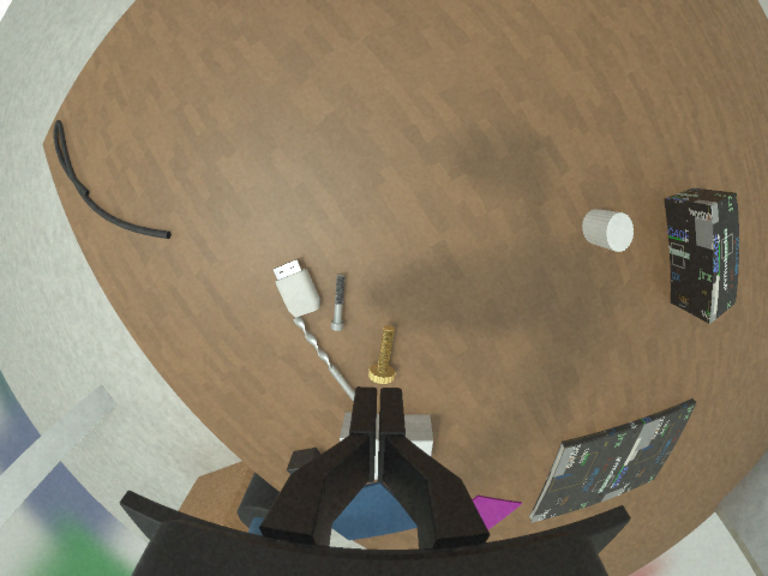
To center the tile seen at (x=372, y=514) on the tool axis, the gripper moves 1.1 centimeters to the left and 24.9 centimeters down.
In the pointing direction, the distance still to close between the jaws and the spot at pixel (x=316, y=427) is 11.1 centimeters.
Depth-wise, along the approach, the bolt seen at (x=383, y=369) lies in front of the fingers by 9.4 centimeters.
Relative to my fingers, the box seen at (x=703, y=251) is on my right.
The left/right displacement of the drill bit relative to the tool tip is 4.1 centimeters to the left.
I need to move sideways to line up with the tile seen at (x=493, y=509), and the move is 13.2 centimeters to the right.
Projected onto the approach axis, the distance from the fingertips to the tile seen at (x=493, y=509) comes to 10.4 centimeters.
